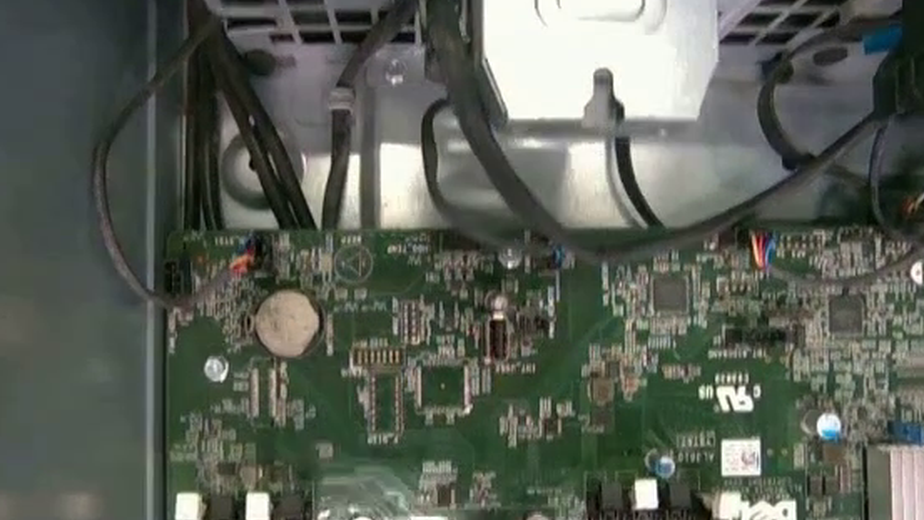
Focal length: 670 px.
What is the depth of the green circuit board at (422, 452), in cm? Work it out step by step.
True span ≈ 22.5 cm
Edges: (167, 446), (865, 465)
Apparent span = √((865 − 167)² + (465 − 446)²) = 698 px
Distance from the camera = focal length × true span / apparent span = 670 × 22.5 / 698 = 21.6 cm
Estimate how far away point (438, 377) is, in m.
0.212
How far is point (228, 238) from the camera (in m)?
0.213
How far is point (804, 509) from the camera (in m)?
0.213
